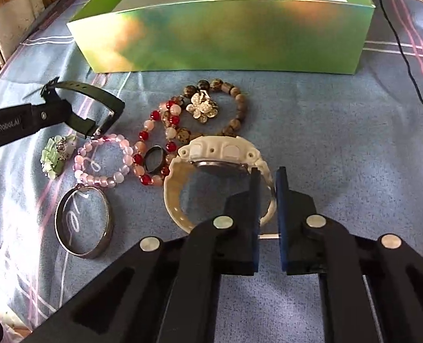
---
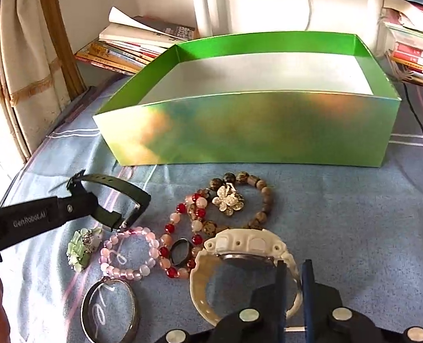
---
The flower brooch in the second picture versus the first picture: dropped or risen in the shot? Dropped.
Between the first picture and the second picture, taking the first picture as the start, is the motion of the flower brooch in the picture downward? Yes.
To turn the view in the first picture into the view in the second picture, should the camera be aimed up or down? Up.
